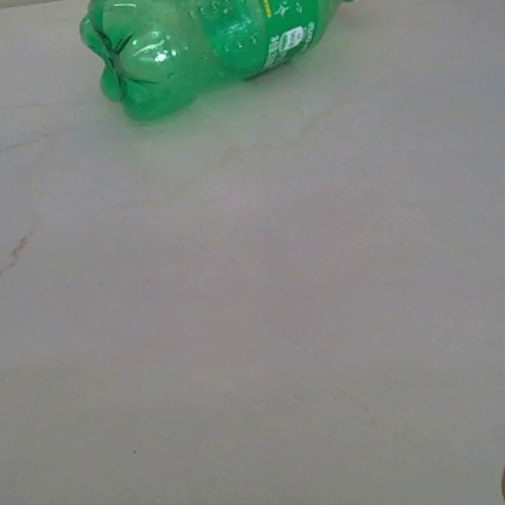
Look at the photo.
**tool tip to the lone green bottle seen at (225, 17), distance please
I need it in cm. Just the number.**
20.7

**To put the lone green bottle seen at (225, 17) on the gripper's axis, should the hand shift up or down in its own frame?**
up

